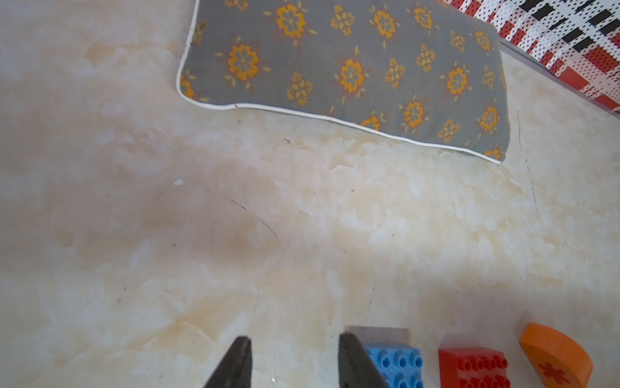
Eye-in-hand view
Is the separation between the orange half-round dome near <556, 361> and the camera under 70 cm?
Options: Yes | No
Yes

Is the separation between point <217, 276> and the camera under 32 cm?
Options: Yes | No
Yes

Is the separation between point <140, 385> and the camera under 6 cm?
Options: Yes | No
No

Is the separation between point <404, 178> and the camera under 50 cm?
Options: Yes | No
Yes

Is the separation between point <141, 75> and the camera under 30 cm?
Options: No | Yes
Yes

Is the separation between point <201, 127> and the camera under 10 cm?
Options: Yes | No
No

